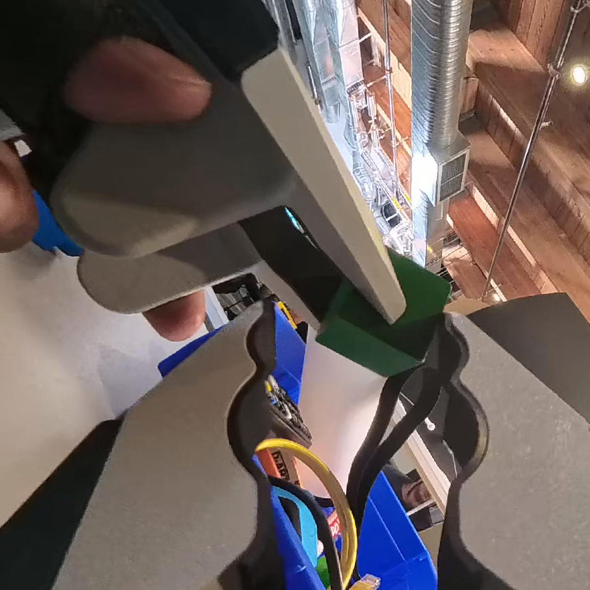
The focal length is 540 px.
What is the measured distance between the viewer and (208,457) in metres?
0.085

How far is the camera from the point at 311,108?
4.88 inches

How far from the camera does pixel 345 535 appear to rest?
1.209 feet

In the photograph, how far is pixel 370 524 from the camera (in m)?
0.523

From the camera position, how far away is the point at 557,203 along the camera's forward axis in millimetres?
4736

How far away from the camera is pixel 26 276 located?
0.989ft

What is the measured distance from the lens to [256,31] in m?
0.120
